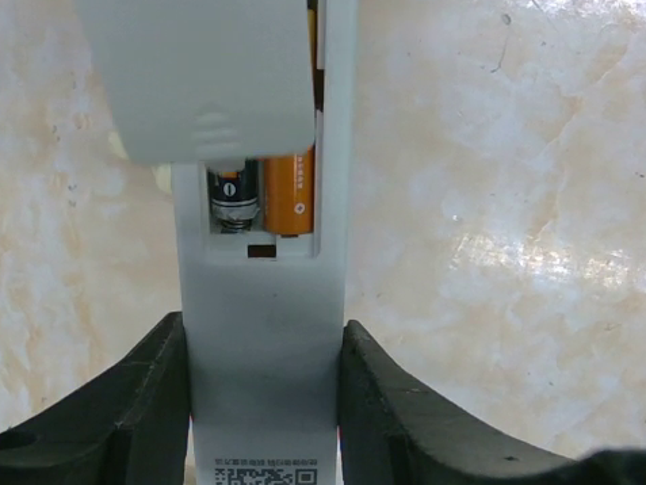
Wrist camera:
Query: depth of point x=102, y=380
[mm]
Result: 97 millimetres from the camera.
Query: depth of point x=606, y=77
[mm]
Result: 225 millimetres from the camera.
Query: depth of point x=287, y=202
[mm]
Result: 116 millimetres from the camera.
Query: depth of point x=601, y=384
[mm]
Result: 235 millimetres from the camera.
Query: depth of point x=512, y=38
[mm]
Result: 228 millimetres from the camera.
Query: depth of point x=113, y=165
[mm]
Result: 256 millimetres from the camera.
